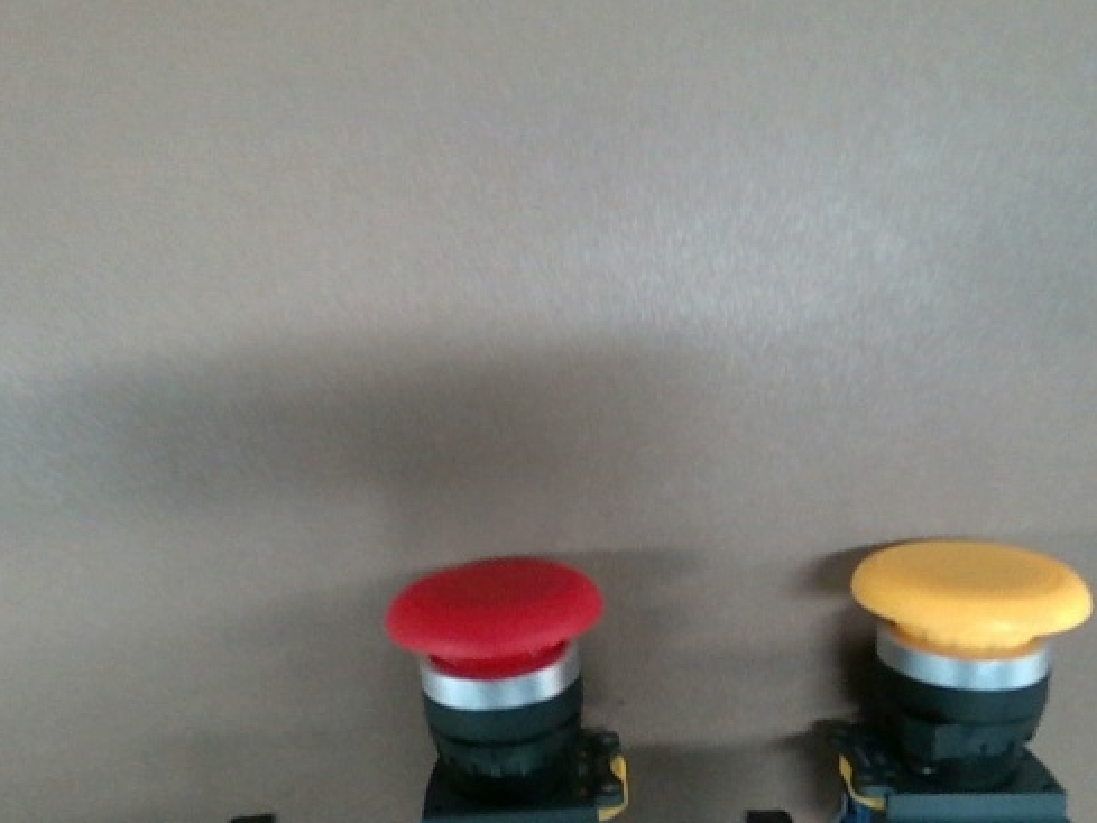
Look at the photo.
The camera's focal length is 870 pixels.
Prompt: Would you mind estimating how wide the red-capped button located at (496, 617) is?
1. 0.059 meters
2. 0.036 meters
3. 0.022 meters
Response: 2

